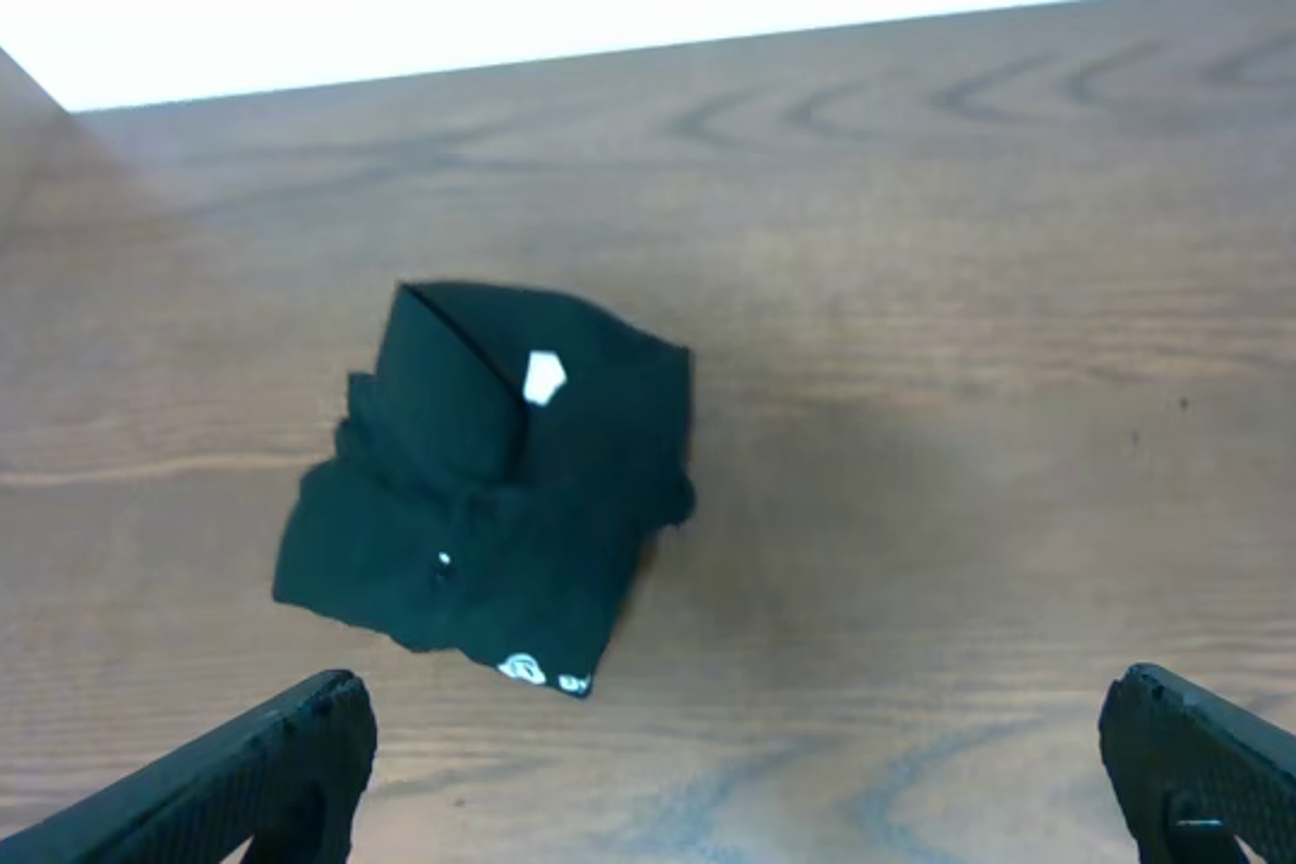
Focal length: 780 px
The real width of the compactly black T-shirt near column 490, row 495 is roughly 18.0 cm.
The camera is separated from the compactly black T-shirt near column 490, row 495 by 39.4 cm.
